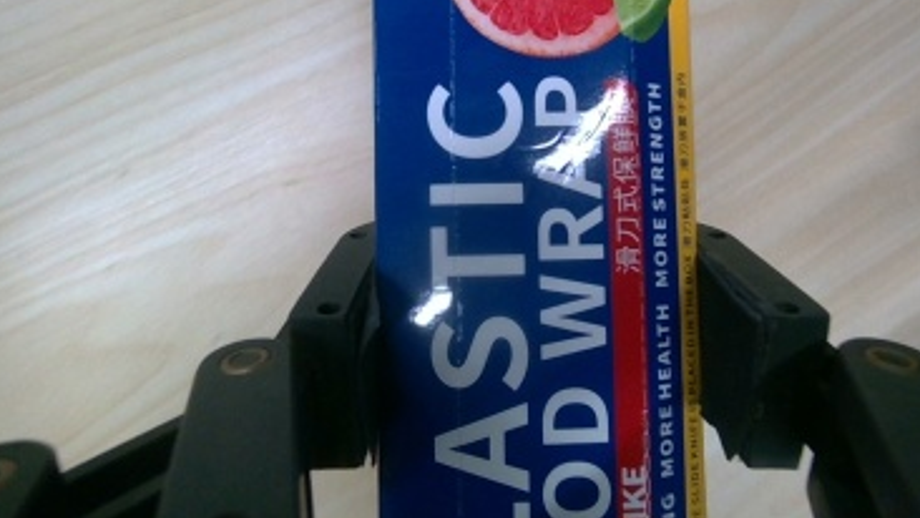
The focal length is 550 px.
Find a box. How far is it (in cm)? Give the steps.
Location: (541, 433)
Edge pixels: (377, 227), (694, 223)
Apparent span = √((694 - 377)² + (227 - 223)²) = 317 px
Physical span ≈ 5.1 cm
Distance from the camera = focal length · physical span / apparent span = 550 · 5.1 / 317 = 8.8 cm
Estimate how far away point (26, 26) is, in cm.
14.8
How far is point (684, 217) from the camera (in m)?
0.088
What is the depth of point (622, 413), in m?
0.085
